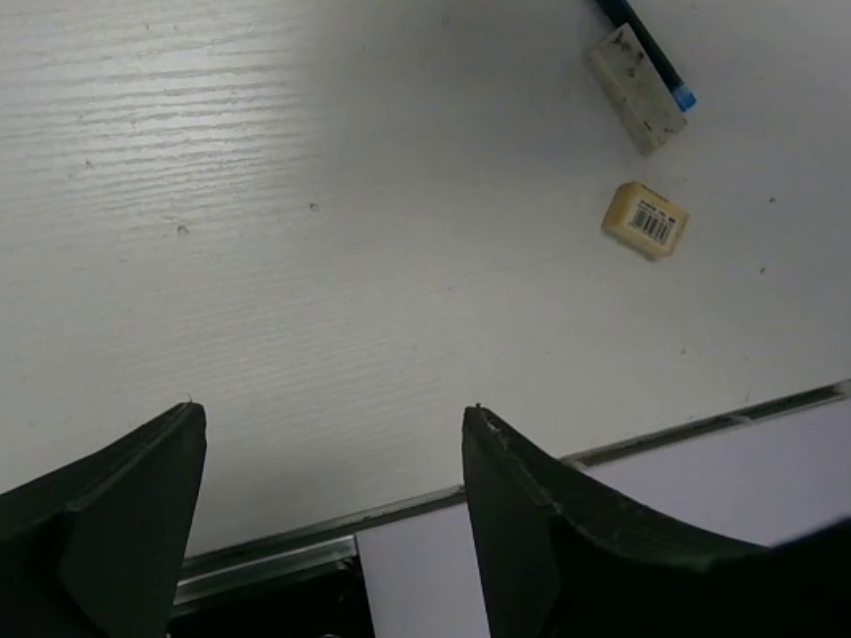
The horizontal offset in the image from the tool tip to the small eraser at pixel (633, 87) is 12.8 centimetres right.
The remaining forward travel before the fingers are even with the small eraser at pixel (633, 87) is 18.4 centimetres.
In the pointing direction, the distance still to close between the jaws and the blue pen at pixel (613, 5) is 21.2 centimetres.
